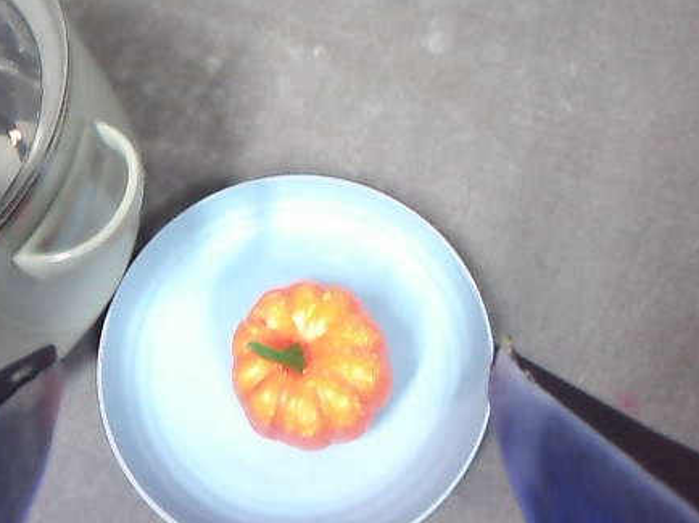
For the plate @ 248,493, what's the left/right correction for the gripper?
Roughly 0.014 m to the left.
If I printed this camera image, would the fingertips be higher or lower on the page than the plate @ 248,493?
In the camera image, the fingertips appear higher than the plate @ 248,493.
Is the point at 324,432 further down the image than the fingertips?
Yes.
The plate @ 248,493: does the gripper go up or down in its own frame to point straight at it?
The gripper should go down.
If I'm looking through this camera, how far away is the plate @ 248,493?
I'd say 0.362 m.
